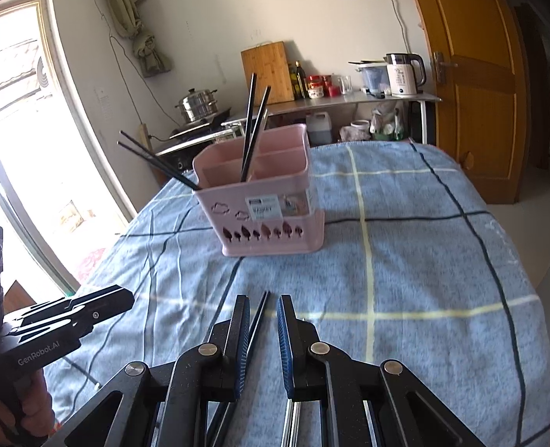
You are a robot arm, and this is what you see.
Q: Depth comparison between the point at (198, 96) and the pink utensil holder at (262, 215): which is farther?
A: the point at (198, 96)
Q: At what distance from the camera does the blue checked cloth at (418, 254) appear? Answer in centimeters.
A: around 24.4 centimeters
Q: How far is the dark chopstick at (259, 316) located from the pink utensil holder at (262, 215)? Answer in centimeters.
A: around 11.8 centimeters
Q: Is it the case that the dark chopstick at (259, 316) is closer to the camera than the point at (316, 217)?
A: yes
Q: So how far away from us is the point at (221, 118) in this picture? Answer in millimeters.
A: around 1408 millimeters
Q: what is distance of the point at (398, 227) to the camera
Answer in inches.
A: around 11.5 inches
